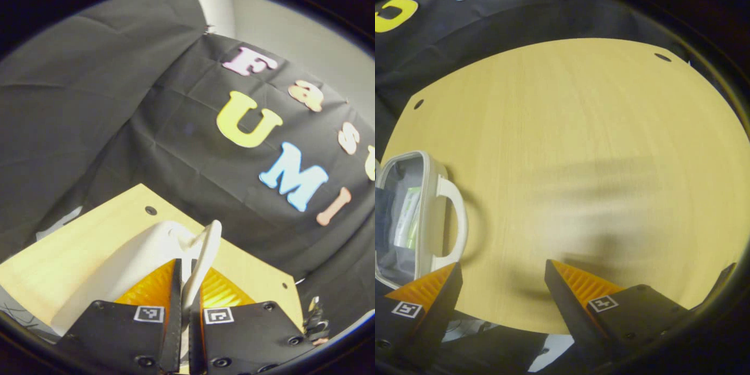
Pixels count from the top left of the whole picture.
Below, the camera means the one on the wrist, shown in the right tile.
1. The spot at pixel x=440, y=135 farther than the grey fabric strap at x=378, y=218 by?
Approx. 104 millimeters.
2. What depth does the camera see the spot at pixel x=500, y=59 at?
Approx. 373 millimeters.
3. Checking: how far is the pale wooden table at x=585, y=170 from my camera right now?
Approx. 229 millimeters.
